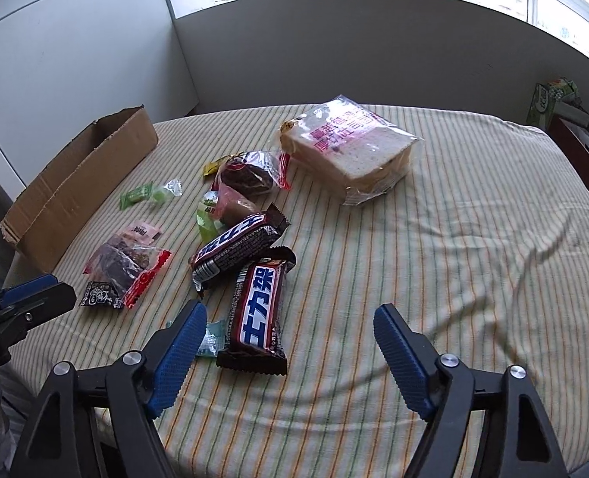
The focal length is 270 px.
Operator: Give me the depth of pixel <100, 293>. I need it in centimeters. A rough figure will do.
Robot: Roughly 17 centimeters.
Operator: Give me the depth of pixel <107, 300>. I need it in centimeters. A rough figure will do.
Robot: Roughly 17 centimeters.
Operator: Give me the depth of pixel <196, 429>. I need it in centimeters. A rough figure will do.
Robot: Roughly 12 centimeters.
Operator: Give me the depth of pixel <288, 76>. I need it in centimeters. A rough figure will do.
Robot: Roughly 66 centimeters.
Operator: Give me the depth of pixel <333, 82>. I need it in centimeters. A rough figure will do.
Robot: Roughly 65 centimeters.
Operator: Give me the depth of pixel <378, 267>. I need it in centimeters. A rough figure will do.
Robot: Roughly 17 centimeters.
